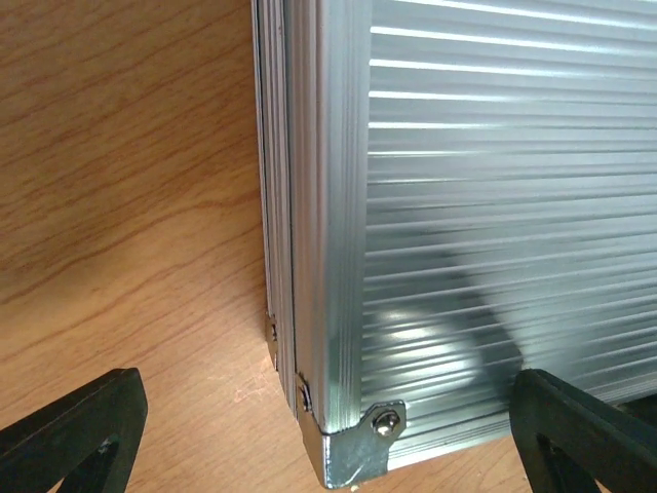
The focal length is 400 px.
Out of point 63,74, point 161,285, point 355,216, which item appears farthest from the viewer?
point 161,285

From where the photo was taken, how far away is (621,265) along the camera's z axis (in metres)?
0.10

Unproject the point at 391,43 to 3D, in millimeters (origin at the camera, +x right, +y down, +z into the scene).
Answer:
(11, -33, 65)

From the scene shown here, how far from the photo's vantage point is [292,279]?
92mm

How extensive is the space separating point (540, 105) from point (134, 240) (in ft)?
0.36

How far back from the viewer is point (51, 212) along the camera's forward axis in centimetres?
11.1

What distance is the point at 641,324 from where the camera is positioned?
103mm

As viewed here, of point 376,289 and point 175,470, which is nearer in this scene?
point 376,289

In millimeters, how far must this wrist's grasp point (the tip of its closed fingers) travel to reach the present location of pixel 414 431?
21

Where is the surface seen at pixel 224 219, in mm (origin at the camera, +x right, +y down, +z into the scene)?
(-32, -9, 126)

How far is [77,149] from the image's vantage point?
0.356ft

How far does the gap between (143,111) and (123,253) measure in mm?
42

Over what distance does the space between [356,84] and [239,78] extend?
0.06m

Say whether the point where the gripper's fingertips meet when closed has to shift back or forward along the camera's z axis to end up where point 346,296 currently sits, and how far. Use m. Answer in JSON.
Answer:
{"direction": "back", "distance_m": 0.019}

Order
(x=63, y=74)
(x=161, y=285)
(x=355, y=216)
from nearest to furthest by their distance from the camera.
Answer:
(x=355, y=216)
(x=63, y=74)
(x=161, y=285)

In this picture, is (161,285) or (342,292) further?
(161,285)

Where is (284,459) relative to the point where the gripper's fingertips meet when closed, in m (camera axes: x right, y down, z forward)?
(-0.017, 0.050, 0.064)

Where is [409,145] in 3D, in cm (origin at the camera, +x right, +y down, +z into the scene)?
(1.5, -1.8, 7.1)

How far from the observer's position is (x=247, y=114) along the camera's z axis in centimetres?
12.0

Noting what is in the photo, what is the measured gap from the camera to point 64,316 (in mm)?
119

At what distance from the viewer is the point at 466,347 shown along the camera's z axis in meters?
0.09

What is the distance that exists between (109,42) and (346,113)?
0.08 metres

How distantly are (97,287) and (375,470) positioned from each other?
0.307ft

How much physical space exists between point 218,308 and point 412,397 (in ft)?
0.24

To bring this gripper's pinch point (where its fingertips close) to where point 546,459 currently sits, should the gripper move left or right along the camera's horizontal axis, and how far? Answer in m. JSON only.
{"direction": "right", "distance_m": 0.045}

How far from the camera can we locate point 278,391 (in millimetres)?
149

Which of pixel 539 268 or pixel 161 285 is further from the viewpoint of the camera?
pixel 161 285
